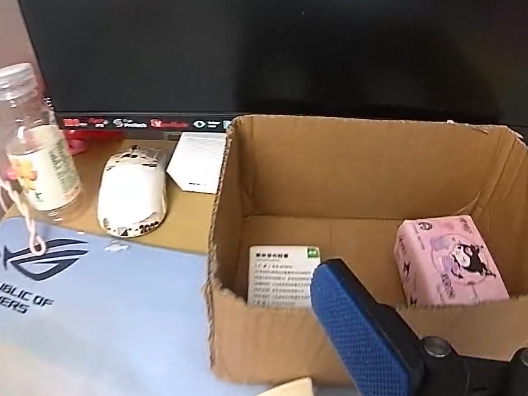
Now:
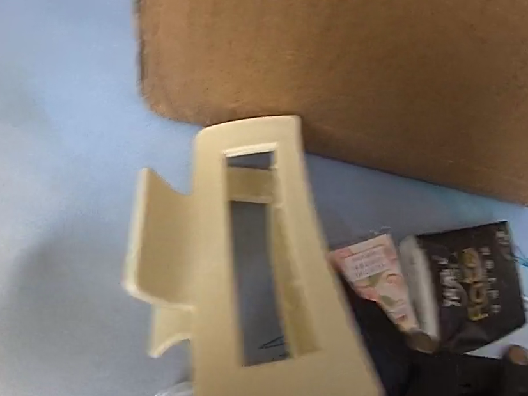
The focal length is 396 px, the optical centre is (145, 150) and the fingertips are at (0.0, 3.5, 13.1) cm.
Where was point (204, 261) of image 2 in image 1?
out of view
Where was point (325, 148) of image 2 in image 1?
[328, 386]
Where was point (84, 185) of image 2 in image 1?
out of view
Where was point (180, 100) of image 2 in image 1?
[237, 375]
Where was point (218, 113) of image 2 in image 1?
[262, 381]
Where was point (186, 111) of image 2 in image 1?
[241, 380]
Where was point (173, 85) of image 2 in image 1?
[233, 370]
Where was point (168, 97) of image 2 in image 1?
[229, 374]
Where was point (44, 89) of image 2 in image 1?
[142, 366]
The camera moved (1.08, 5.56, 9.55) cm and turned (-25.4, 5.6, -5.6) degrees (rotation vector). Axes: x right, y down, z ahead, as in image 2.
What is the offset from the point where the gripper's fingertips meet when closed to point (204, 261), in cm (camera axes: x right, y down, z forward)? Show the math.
Same point in image 1: out of view, so can't triangulate
Depth by eye ≈ 9.6 cm
Right of the camera = (x − centre x) × depth ÷ focal length = (204 − 145) × 9.6 ÷ 396 = 1.4 cm
Down from the camera = (y − centre y) × depth ÷ focal length = (261 − 150) × 9.6 ÷ 396 = 2.7 cm
Offset = (right, down, depth) − fingertips = (1.4, 2.7, 9.6) − (0.0, 3.5, 13.1) = (1.4, -0.8, -3.5) cm
Between the fingers? maybe
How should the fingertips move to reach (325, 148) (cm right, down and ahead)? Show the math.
Same point in image 1: (328, 386)
Lens distortion: too large to triangulate
Depth by eye ≈ 14.5 cm
Right of the camera ≈ 7.1 cm
Down from the camera ≈ -0.1 cm
Offset = (right, down, depth) − fingertips = (7.1, -0.1, 14.5) − (0.0, 3.5, 13.1) = (7.1, -3.6, 1.4) cm
Between the fingers? no
